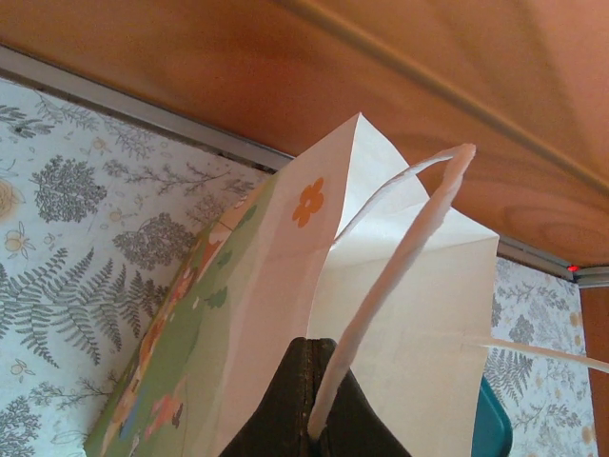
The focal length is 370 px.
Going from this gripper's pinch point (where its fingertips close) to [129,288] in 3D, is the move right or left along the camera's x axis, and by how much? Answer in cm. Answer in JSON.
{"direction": "left", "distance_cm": 16.5}

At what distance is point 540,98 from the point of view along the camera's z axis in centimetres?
35.2

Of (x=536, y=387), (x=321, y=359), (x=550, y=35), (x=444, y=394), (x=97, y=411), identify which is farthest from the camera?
(x=536, y=387)

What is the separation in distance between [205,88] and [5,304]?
26.1cm

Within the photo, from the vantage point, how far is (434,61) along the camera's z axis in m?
0.323

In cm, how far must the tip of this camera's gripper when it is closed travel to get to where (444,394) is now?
12.4

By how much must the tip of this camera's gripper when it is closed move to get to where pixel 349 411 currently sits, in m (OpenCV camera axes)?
(0.005, -0.004, -0.037)

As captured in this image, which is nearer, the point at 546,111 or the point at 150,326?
the point at 150,326

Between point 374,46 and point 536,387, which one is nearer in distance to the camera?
point 374,46

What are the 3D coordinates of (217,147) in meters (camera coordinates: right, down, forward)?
(-0.101, -0.092, 0.426)

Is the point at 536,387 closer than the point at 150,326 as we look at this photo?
No

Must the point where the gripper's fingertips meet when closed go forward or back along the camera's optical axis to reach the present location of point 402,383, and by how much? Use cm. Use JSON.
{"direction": "forward", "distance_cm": 9.6}

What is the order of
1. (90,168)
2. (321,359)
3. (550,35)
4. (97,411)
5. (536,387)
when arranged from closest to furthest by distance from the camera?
(321,359) → (550,35) → (97,411) → (90,168) → (536,387)

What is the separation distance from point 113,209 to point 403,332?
0.946 ft

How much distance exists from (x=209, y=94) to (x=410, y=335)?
1.037 feet

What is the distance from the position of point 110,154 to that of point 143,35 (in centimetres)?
11.4

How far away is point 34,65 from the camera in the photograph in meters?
0.346

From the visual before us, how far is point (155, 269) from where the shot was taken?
35.8 centimetres

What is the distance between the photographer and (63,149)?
0.339 m

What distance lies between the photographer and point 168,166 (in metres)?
0.386

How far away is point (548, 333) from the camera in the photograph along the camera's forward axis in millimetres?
671

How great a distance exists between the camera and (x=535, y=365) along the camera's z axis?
631 millimetres

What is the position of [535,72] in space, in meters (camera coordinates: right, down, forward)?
(0.202, -0.136, 0.323)

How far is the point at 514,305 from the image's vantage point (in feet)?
2.089

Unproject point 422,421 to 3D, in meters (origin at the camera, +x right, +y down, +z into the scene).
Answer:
(0.057, 0.095, 0.181)

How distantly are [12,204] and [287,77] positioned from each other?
26.7cm

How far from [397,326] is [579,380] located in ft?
2.324
